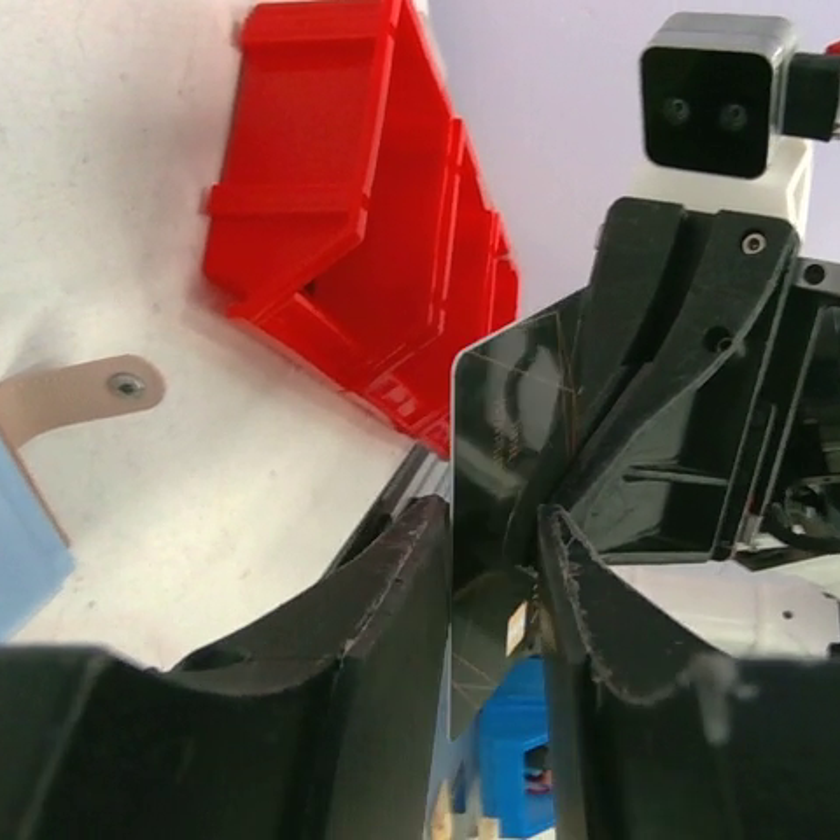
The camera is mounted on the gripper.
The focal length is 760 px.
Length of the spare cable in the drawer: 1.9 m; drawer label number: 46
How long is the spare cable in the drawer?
1.9 m
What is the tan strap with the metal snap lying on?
The white surface
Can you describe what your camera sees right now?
Two dark gripper fingers are in the foreground, with a dark, shiny, see-through panel beyond them and black mechanical parts on the right. A red plastic bin sits on a white surface, with a light blue item and a tan strap with a metal snap to the left. Part of a blue plastic container shows near the bottom.
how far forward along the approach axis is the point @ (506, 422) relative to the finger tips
30 millimetres forward.
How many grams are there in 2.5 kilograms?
2500 grams
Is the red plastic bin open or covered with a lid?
Open
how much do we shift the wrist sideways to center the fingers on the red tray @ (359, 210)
Looks like 66 millimetres left.
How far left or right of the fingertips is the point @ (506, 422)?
Best guess: 2 millimetres right.
